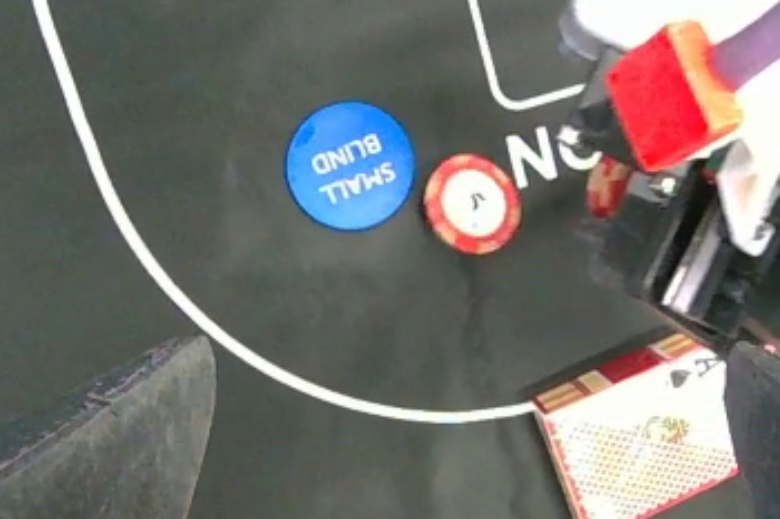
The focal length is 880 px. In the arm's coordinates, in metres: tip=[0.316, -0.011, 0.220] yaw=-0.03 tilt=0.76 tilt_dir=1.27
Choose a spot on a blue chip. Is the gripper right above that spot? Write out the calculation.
Blue chip: pixel (348, 154)
Going straight down, the gripper lands at: (342, 228)
Error right in the image ~ 0.003 m
Error up in the image ~ 0.029 m
Image right, in the arm's axes = (cos(yaw), sin(yaw)) = (cos(-0.03), sin(-0.03)) = (1.000, -0.030)
Image up, in the arm's axes = (-sin(yaw), cos(yaw)) = (0.030, 1.000)
Move = error right * image right + error up * image up = 0.003 * (1.000, -0.030) + 0.029 * (0.030, 1.000) = (0.004, 0.029) m
Target = tip + move = (0.316, -0.011) + (0.004, 0.029) = (0.320, 0.018) m
Distance to move = sqrt(0.004**2 + 0.029**2) = 0.029 m
Lined up (within 0.02 m)? 0.029 >= 0.02, so no
